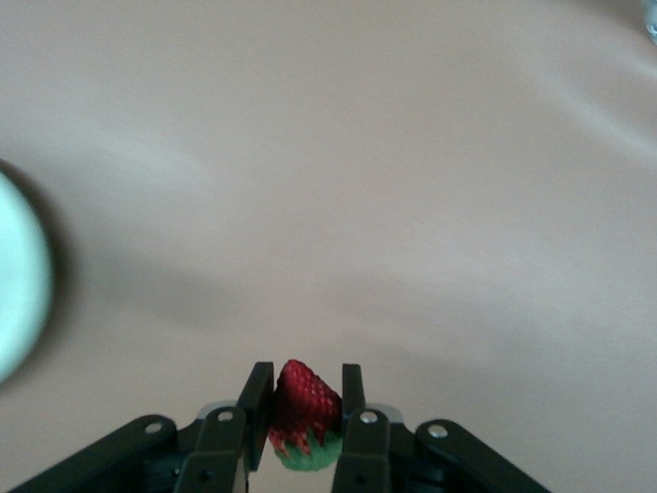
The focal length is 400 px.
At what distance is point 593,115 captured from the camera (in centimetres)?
31.8

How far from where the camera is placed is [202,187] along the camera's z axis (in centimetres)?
30.7

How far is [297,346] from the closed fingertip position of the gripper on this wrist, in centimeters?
15.3

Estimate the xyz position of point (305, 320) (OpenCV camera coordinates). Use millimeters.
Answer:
(-21, 55, 315)

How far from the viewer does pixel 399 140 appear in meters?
0.312

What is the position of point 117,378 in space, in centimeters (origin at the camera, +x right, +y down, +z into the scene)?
(-16.8, 10.0, 31.0)

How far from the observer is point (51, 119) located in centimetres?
30.0

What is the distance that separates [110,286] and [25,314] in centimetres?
6.3

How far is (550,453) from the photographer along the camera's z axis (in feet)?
1.078

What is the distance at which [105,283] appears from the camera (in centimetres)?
30.6

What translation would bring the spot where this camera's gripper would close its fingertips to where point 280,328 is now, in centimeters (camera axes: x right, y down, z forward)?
(-3.0, -0.1, 15.0)

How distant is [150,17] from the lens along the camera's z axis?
30.1 centimetres

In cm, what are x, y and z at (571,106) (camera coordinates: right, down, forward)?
(19.3, -11.6, 31.7)

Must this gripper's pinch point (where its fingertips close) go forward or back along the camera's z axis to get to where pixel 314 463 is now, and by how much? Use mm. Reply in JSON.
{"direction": "back", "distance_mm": 25}

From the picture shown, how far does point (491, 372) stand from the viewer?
1.061 ft

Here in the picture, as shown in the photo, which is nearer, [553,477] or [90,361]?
[90,361]

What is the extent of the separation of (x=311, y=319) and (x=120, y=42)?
25.8 cm

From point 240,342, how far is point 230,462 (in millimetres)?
230

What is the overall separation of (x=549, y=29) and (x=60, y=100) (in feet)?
1.265

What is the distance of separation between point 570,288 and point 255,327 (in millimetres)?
257

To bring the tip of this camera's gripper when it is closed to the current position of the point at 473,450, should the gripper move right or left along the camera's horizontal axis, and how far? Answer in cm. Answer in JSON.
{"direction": "right", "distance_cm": 4.7}

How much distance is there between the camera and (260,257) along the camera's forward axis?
0.312m

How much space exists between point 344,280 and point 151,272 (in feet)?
0.493

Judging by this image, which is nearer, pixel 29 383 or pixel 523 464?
pixel 29 383
